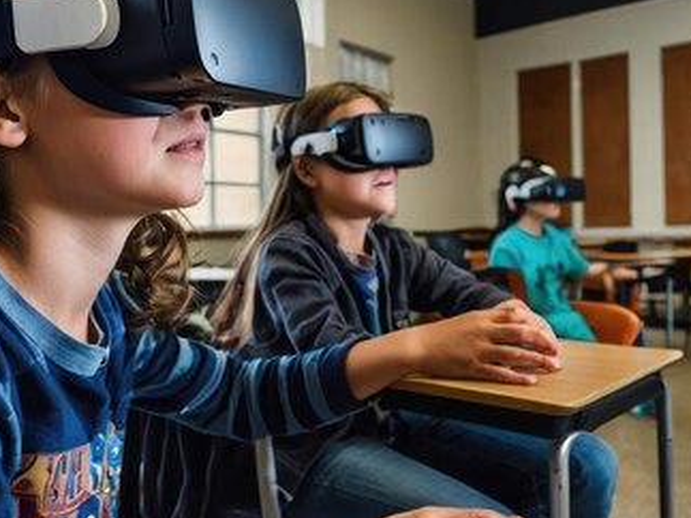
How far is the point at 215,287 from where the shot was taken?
3114 mm

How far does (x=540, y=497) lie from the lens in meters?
1.42

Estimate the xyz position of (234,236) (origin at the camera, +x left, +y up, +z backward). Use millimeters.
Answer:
(929, 189, -5788)

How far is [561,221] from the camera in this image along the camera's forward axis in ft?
27.0

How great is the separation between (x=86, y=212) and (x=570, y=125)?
8274 mm

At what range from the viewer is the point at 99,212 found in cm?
62

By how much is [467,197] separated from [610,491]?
24.8 ft

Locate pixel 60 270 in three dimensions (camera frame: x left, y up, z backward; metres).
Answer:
(0.26, -0.01, -0.63)

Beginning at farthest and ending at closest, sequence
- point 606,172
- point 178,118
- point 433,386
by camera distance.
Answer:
point 606,172, point 433,386, point 178,118

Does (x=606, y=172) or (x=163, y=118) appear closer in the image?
(x=163, y=118)

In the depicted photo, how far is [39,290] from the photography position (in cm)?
61

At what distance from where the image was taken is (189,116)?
65 centimetres

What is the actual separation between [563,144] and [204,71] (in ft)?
27.2

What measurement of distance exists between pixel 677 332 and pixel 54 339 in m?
7.20

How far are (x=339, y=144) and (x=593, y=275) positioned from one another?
9.64 ft

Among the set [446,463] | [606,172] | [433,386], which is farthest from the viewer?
[606,172]

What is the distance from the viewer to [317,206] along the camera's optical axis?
1.58 metres

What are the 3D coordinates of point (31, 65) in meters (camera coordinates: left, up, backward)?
(0.27, 0.17, -0.58)

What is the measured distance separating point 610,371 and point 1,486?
3.51 ft

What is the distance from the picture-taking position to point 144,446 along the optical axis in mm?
1219

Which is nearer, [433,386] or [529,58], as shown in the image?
[433,386]

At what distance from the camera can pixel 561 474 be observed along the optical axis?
114 cm

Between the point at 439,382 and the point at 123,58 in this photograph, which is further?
the point at 439,382
